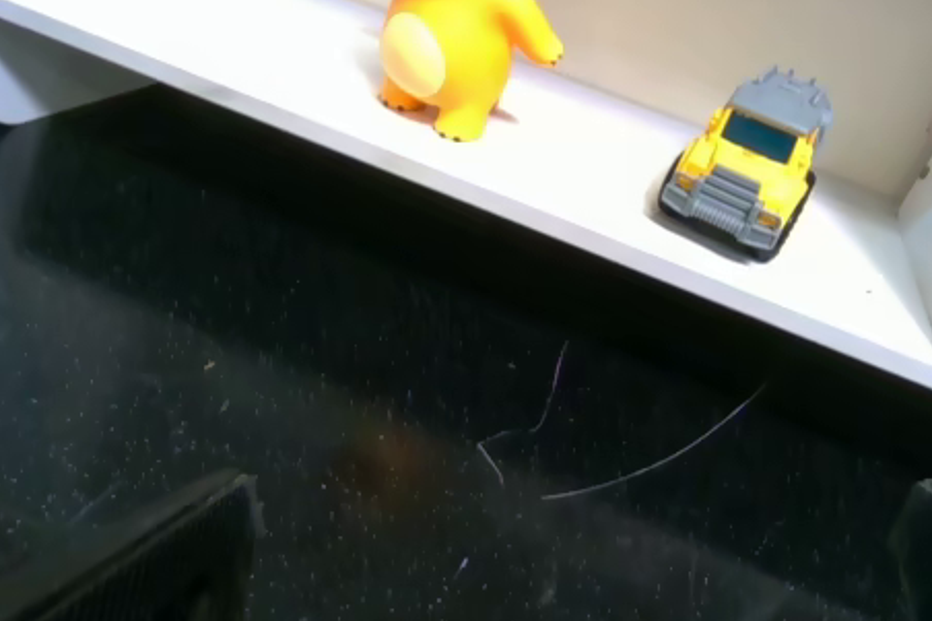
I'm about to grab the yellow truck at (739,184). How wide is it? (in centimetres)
~5.5 cm.

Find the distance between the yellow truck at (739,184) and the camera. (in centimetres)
~29.1 cm.

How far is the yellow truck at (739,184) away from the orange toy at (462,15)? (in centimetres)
~14.6 cm.

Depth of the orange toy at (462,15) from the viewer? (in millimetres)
~304 mm.

